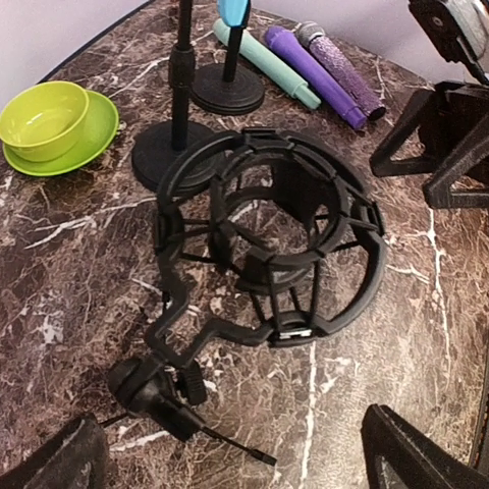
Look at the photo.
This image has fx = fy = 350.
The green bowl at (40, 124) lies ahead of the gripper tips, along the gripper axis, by 34 cm.
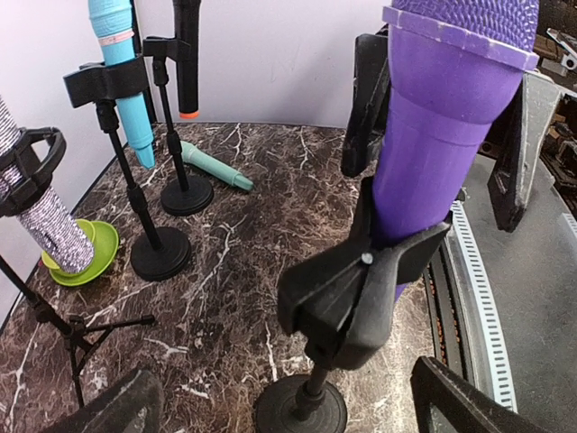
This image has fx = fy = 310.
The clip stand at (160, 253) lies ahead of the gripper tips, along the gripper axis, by 35 cm.
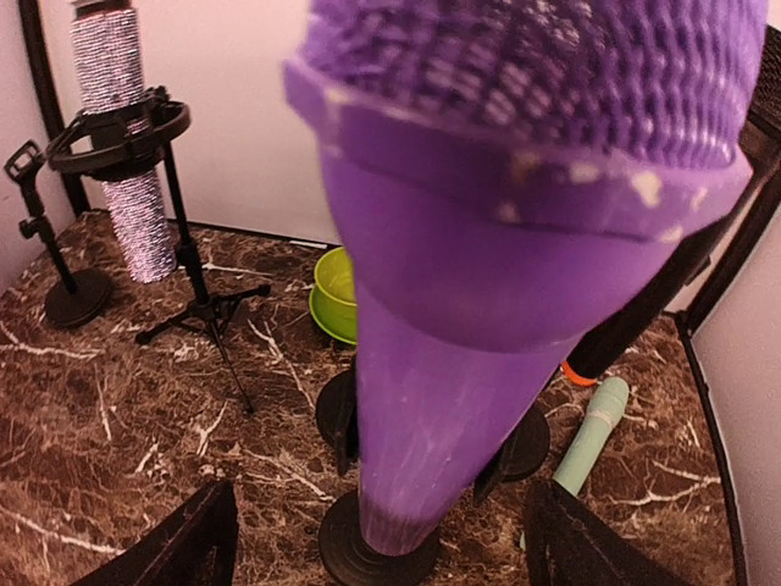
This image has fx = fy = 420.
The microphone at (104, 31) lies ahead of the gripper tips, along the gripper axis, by 14 cm.
